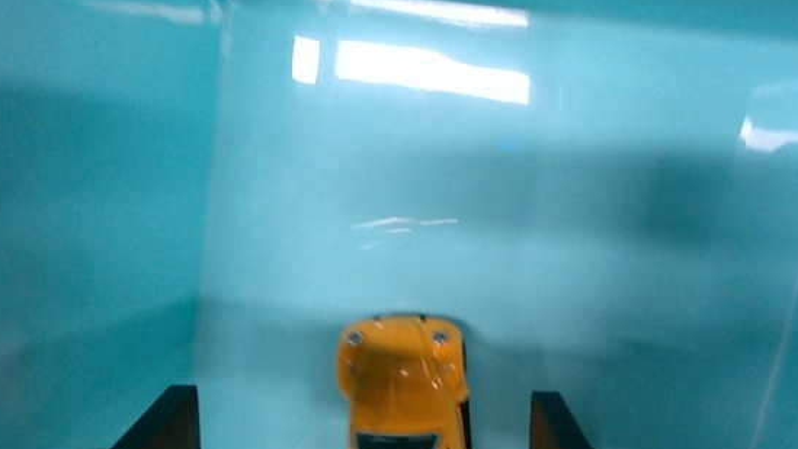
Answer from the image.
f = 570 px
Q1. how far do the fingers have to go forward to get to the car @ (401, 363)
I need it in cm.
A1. 4.3 cm

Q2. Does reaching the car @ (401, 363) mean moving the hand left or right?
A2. Right

